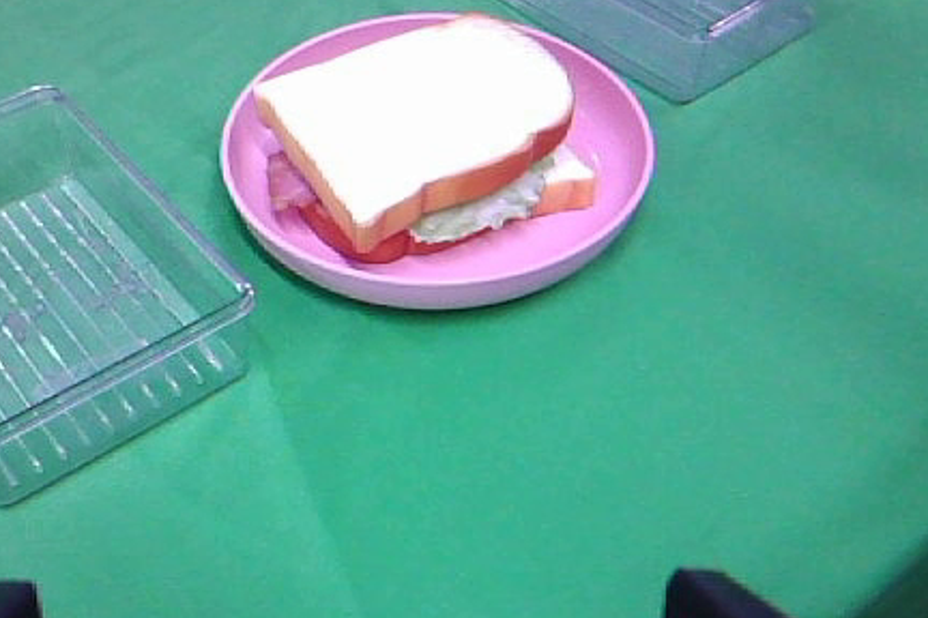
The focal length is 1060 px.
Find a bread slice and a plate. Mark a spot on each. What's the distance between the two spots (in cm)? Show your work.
Bread slice: pixel (417, 123), depth ≈ 49.1 cm
Plate: pixel (516, 258), depth ≈ 50.1 cm
Offset in the image plane ≈ 7.8 cm
Depth offset = 50.1 − 49.1 = 1.0 cm
Total distance = √(offset in the image plane² + depth offset²) = √(7.8² + 1.0²) = 7.9 cm
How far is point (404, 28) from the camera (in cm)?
58.4
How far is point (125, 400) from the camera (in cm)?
42.8
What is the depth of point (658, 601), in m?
0.392
